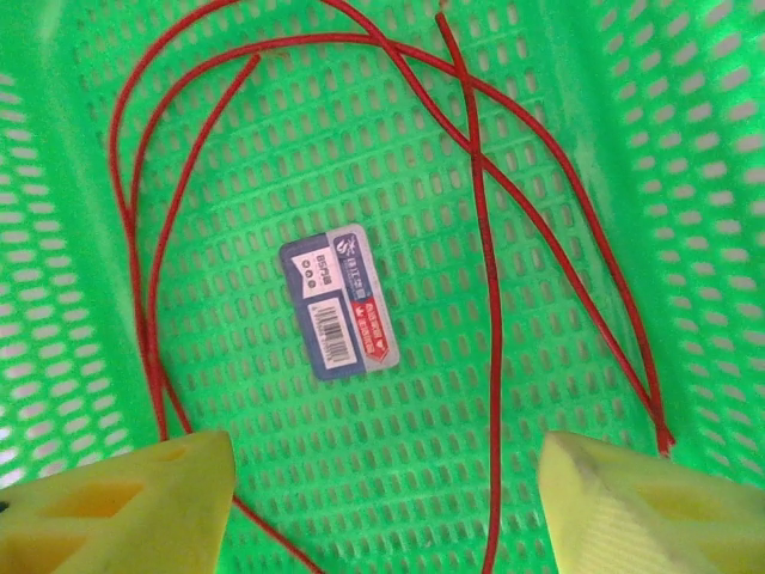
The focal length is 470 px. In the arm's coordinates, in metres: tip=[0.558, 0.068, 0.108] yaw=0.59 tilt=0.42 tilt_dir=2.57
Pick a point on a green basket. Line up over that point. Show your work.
Green basket: pixel (367, 466)
Spot straight below the gripper: (424, 359)
Offset right in the picture ≈ -0.021 m
Offset up in the picture ≈ -0.045 m
Picture right, in the arm's axes = (cos(yaw), sin(yaw)) = (cos(0.59), sin(0.59)) = (0.831, 0.556)
Picture up, in the arm's axes = (-sin(yaw), cos(yaw)) = (-0.556, 0.831)
Move = offset right * picture right + offset up * picture up = -0.021 * (0.831, 0.556) + (-0.045) * (-0.556, 0.831) = (0.008, -0.049) m
Target = tip + move = (0.558, 0.068) + (0.008, -0.049) = (0.566, 0.019) m
Length of the move = sqrt(0.008^2 + (-0.049)^2) = 0.050 m
Lined up to begin with (within 0.02 m)? 0.050 >= 0.02, so no
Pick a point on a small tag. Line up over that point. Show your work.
Small tag: pixel (330, 272)
Spot straight below the gripper: (424, 359)
Offset right in the picture ≈ -0.035 m
Offset up in the picture ≈ 0.032 m
Picture right, in the arm's axes = (cos(yaw), sin(yaw)) = (cos(0.59), sin(0.59)) = (0.831, 0.556)
Picture up, in the arm's axes = (-sin(yaw), cos(yaw)) = (-0.556, 0.831)
Move = offset right * picture right + offset up * picture up = -0.035 * (0.831, 0.556) + 0.032 * (-0.556, 0.831) = (-0.047, 0.007) m
Target = tip + move = (0.558, 0.068) + (-0.047, 0.007) = (0.511, 0.075) m
Length of the move = sqrt((-0.047)^2 + 0.007^2) = 0.048 m
Lined up to begin with (within 0.02 m)? 0.048 >= 0.02, so no
